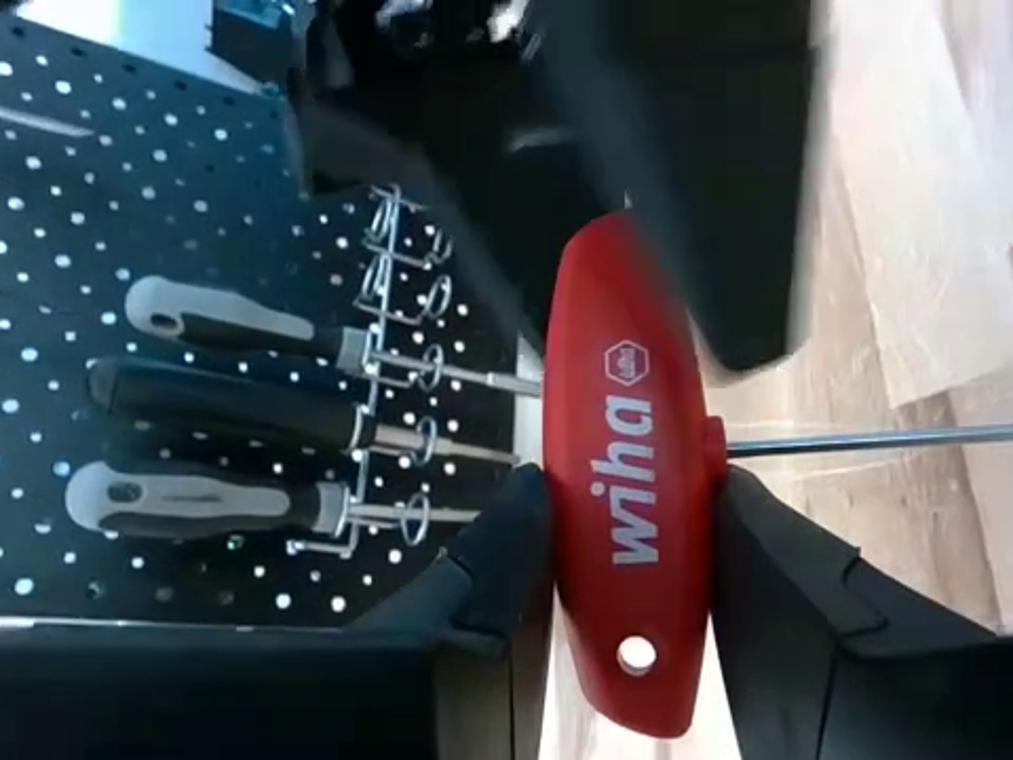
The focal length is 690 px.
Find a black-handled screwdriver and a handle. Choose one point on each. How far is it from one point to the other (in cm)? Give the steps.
Black-handled screwdriver: at (180, 397), depth ≈ 28.3 cm
Handle: at (150, 499), depth ≈ 27.0 cm
Gap in the image plane ≈ 4.0 cm
Depth gap = 28.3 − 27.0 = 1.3 cm
Distance = √(gap in the image plane² + depth gap²) = √(4.0² + 1.3²) = 4.2 cm
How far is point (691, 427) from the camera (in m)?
0.090
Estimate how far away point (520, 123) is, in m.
0.123
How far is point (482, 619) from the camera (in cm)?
6.1
